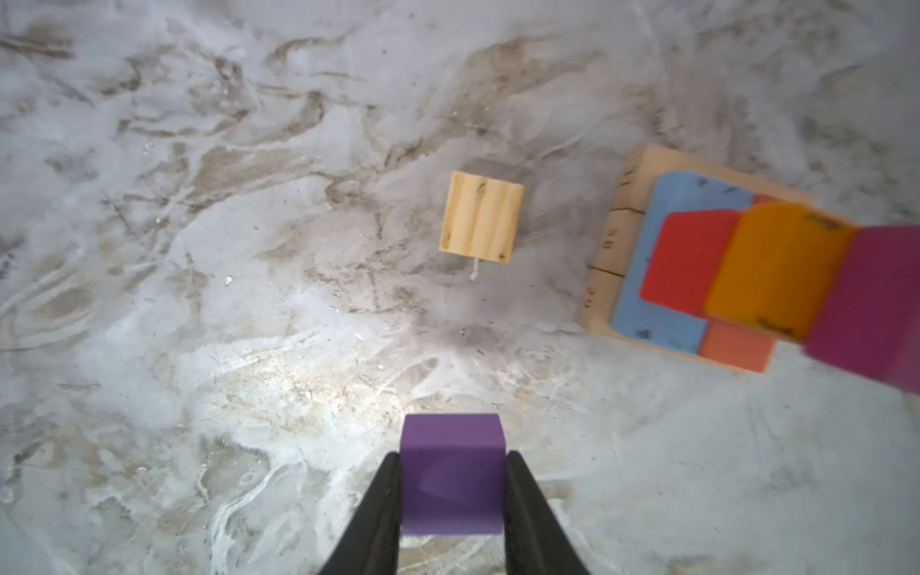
[request] Tell me how far it is between the red block at (682, 259) and the purple cube at (451, 473). Answer in centimeters.
[reply] 9.4
[request] hey which is further back, the purple cube at (451, 473) or the orange-red block at (737, 349)
[reply] orange-red block
[request] farther from camera: the orange block at (781, 264) or the marbled bench at (199, 298)?
[reply] marbled bench
[request] Distance of the orange-red block at (737, 349) relative to the loose tan cube at (482, 216)? Answer in centimeters.
[reply] 10.9
